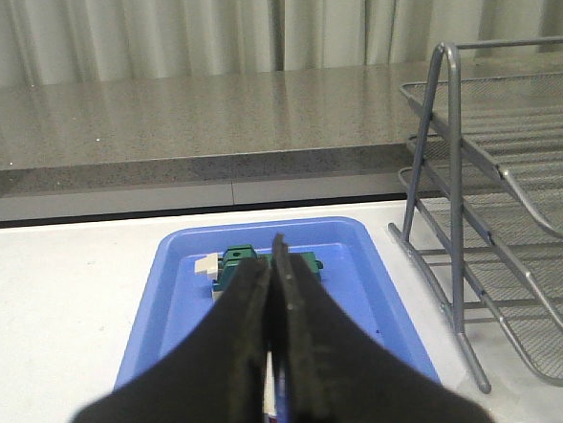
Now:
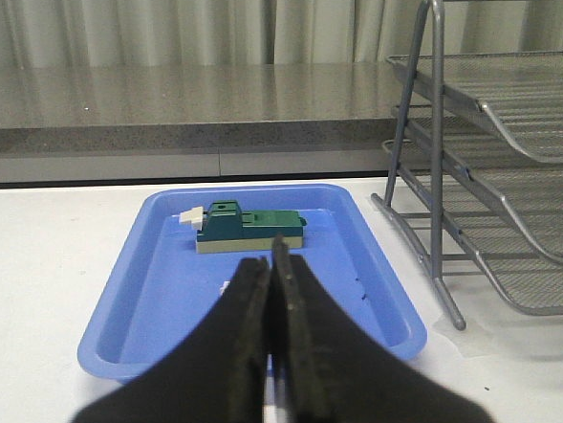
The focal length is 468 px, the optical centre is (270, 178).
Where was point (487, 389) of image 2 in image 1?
out of view
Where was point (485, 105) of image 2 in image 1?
[505, 172]
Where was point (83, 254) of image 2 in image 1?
[101, 305]
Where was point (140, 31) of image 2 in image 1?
[147, 43]
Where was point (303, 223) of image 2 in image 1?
[319, 266]
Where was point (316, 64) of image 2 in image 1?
[328, 69]
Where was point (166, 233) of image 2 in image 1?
[182, 277]
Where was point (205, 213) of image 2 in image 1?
[219, 260]
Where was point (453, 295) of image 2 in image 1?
[476, 349]
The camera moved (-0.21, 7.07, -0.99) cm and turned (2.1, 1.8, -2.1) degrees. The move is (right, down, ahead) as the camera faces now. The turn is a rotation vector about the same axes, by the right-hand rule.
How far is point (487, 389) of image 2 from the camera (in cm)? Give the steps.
Same point in image 1: out of view, so can't triangulate
Depth ≈ 34.6 cm
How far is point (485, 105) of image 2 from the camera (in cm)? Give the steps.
Same point in image 1: (505, 172)
Lens distortion: small
Corrected for the turn = (505, 172) rotated by (-2.1, -1.8, 2.1) degrees = (487, 197)
Parallax in y = 197 − 105 = 92 px
Pixels from centre = 197 − 178 = 19 px
Depth = (focal length × move down − pixels from centre × move ahead) ÷ parallax = (468 × 7.07 − 19 × (-0.99)) ÷ 92 = (3308.76 − (-18.81)) ÷ 92 = 3327.57 ÷ 92 = 36.2 cm
